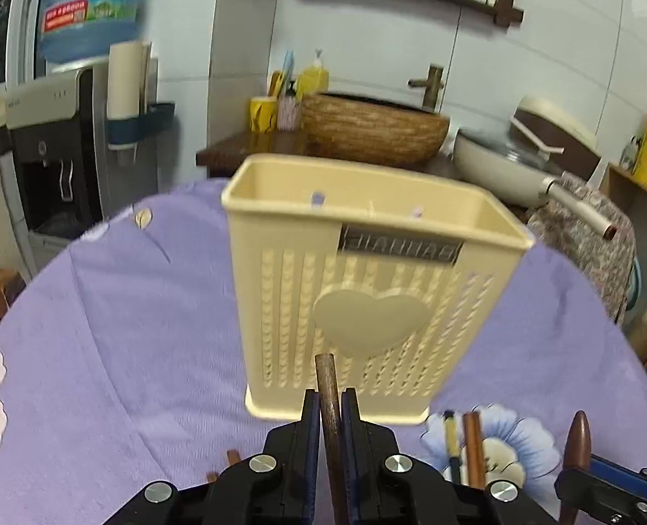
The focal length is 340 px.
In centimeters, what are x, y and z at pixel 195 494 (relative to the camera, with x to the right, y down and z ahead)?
(-3.3, 5.6, 6.6)

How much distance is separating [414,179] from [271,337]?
12.0 cm

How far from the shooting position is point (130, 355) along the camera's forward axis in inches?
9.42

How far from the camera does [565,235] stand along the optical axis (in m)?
0.656

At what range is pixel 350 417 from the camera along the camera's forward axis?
10.0 centimetres

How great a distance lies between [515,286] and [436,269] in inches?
12.29

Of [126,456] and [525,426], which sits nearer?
[126,456]

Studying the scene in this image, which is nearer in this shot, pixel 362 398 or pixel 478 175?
pixel 362 398

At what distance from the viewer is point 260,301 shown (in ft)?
0.515

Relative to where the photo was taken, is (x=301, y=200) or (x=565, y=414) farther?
(x=565, y=414)

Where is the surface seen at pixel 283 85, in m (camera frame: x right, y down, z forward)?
(-0.130, -0.584, 1.005)

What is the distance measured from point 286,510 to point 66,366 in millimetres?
260

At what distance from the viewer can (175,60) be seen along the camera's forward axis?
69.9 cm

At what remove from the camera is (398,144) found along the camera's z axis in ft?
2.364

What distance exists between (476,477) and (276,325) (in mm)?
170

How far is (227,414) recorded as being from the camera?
211 millimetres

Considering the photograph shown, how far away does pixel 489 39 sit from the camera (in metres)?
0.844
